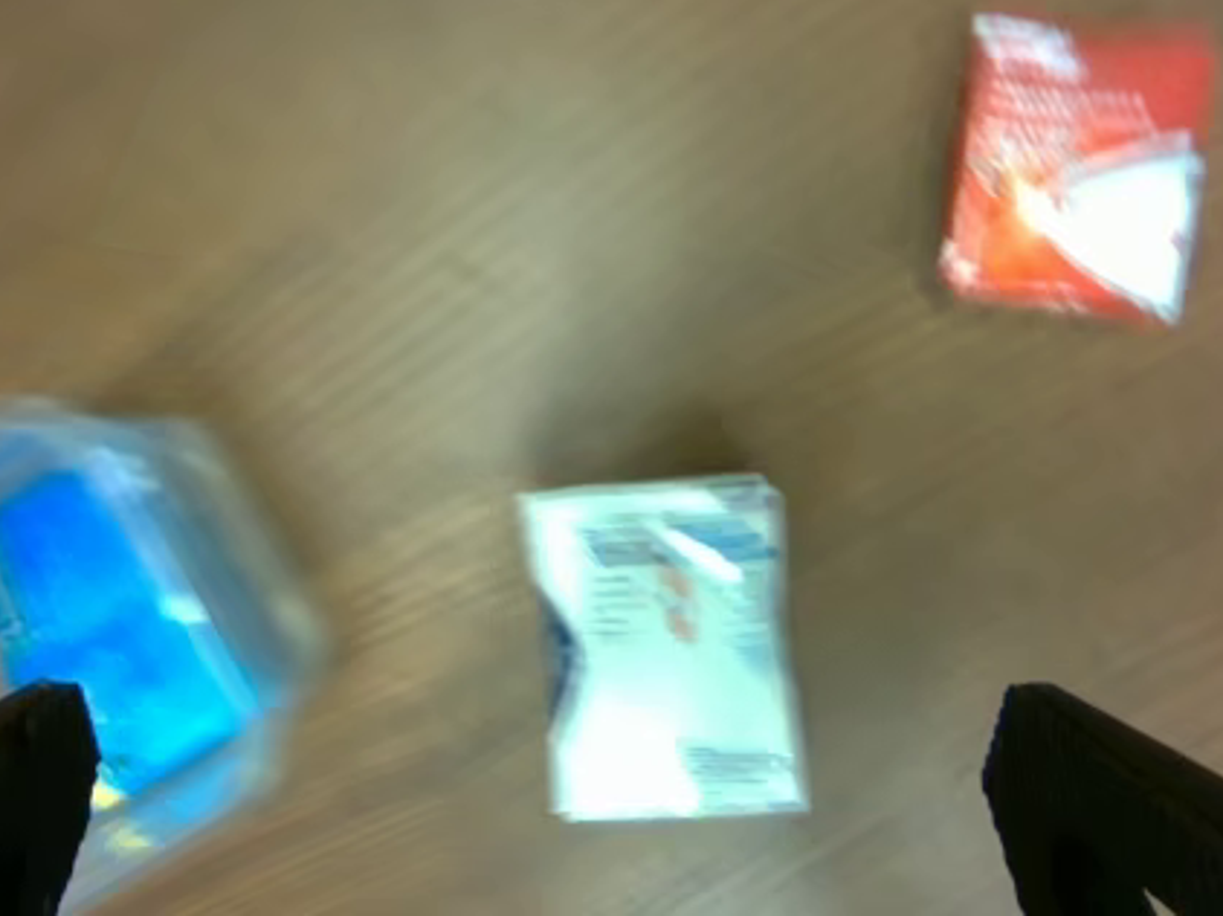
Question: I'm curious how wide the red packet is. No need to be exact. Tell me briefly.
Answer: The width of the red packet is 7 cm.

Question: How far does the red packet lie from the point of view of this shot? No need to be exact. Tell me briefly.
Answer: The distance between the lens and the red packet is 29 cm.

